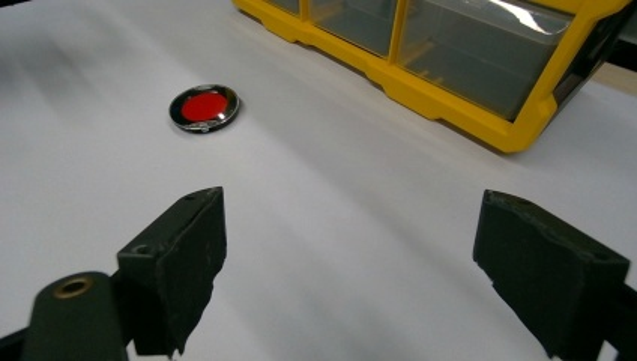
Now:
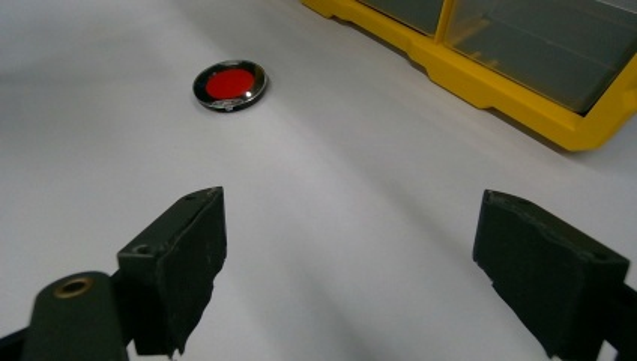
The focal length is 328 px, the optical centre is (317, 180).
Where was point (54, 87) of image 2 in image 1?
[27, 117]
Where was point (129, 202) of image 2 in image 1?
[115, 222]
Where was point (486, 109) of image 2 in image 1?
[436, 120]
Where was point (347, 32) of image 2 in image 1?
[311, 55]
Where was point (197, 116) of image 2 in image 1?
[174, 138]
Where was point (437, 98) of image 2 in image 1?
[394, 112]
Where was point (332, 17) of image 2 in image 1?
[296, 41]
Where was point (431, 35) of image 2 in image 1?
[385, 57]
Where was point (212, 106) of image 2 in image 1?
[188, 128]
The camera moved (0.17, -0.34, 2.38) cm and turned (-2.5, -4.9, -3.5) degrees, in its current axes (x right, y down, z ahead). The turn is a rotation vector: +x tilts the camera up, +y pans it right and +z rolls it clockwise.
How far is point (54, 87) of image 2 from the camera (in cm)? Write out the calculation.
Same point in image 1: (27, 117)
Lens distortion: small
Without the rotation = (27, 117) rotated by (2.5, 4.9, 3.5) degrees = (75, 91)
Disparity in x = 75 - 54 = 21 px
Pixels from centre = 75 - 317 = -242 px
Depth = (focal length * move right - pixels from centre * move ahead) / disparity = (328 * 0.17 - (-242) * 2.38) / 21 = (55.76 - (-575.96)) / 21 = 631.72 / 21 = 30.1 cm
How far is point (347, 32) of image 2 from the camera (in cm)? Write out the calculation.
Same point in image 1: (311, 55)
Lens distortion: small
Without the rotation = (311, 55) rotated by (2.5, 4.9, 3.5) degrees = (347, 39)
Disparity in y = 39 - 32 = 7 px, too small to triangulate
Depth ~ 32.8 cm
